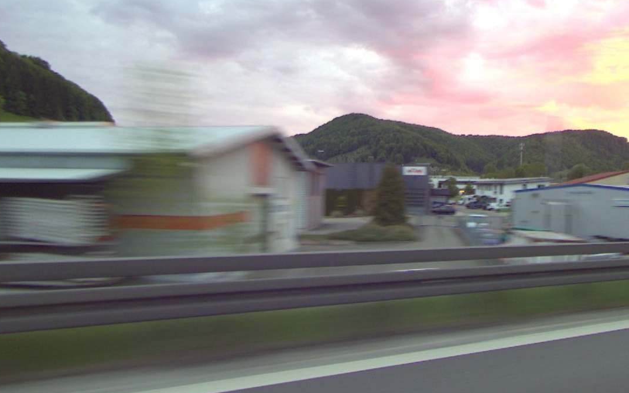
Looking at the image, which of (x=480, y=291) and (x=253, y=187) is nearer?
(x=480, y=291)

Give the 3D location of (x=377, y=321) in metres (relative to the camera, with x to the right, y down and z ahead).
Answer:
(0.74, 1.41, 6.73)

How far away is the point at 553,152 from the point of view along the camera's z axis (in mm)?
24857

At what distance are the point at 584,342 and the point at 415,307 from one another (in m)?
1.96

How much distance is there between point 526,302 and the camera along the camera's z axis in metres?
8.14

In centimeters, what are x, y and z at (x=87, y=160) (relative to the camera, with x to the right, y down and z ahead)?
(-932, -143, 2392)

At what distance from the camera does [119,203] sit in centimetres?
2696

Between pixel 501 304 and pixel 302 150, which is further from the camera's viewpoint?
pixel 302 150

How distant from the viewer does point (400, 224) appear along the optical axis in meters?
58.7

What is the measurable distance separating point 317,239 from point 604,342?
159 feet

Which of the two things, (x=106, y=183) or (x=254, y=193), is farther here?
(x=254, y=193)

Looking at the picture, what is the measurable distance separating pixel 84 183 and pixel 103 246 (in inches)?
93.6

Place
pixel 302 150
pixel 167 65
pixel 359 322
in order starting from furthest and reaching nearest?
1. pixel 302 150
2. pixel 167 65
3. pixel 359 322

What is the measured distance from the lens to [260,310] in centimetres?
568

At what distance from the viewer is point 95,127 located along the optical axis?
37005mm

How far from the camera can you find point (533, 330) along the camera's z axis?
23.0 feet

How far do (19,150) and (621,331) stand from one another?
23.9 metres

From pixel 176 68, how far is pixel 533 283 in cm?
618

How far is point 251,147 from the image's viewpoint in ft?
109

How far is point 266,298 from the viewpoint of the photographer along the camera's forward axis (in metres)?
5.76

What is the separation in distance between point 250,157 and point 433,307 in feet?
86.9

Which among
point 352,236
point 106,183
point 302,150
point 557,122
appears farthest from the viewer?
point 352,236

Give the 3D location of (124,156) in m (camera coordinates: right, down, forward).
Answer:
(-7.68, -1.57, 23.51)
